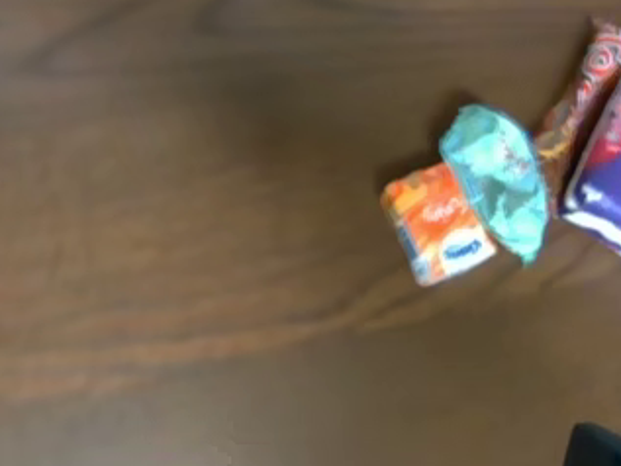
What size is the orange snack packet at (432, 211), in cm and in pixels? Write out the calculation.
Real size ≈ 7.7 cm
Edges: (414, 172), (460, 272)
Size in pixels = sqrt((460 - 414)^2 + (272 - 172)^2) = 110 px
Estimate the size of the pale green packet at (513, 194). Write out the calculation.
Real size ≈ 10.8 cm
Edges: (463, 108), (542, 243)
Size in pixels = sqrt((542 - 463)^2 + (243 - 108)^2) = 156 px
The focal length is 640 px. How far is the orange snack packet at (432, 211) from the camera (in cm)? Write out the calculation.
Depth = focal length * real size / size in pixels = 640 * 7.7 / 110 = 44.8 cm
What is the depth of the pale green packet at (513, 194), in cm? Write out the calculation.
Depth = focal length * real size / size in pixels = 640 * 10.8 / 156 = 44.3 cm
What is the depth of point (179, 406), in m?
0.432
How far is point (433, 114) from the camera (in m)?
0.490
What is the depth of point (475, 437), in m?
0.440
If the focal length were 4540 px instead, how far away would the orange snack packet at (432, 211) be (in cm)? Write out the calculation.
Depth = focal length * real size / size in pixels = 4540 * 7.7 / 110 = 317.8 cm
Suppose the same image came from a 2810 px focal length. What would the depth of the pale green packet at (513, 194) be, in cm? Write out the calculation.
Depth = focal length * real size / size in pixels = 2810 * 10.8 / 156 = 194.5 cm
